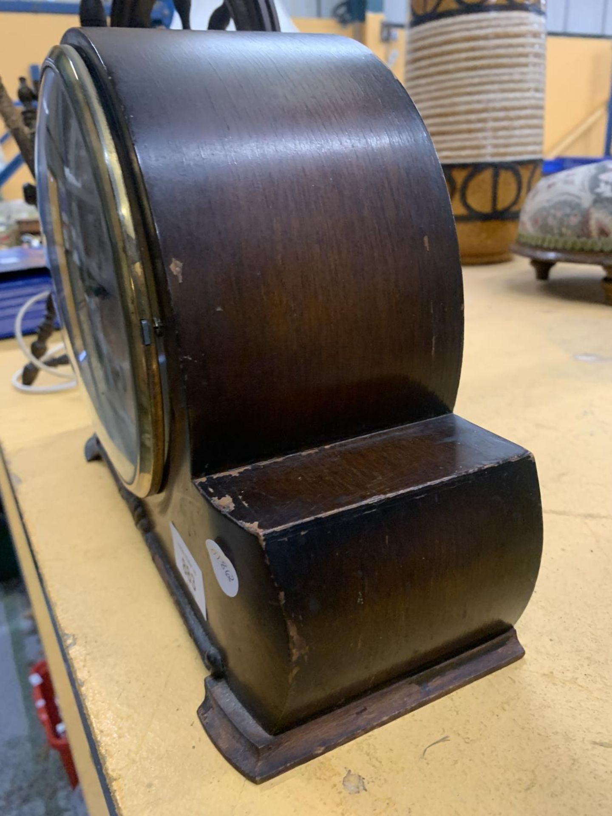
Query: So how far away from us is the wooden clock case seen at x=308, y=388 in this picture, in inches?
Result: About 11.0in.
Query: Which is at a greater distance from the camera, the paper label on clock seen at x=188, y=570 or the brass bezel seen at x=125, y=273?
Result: The paper label on clock lies farther out.
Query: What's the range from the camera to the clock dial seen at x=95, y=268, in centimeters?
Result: Depth: 31.5cm.
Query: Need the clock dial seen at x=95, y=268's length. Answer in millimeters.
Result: It's about 164mm long.
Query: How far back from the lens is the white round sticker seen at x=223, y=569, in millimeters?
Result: Its depth is about 268mm.
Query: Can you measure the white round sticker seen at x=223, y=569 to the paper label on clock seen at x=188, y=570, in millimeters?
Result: Estimated: 45mm.
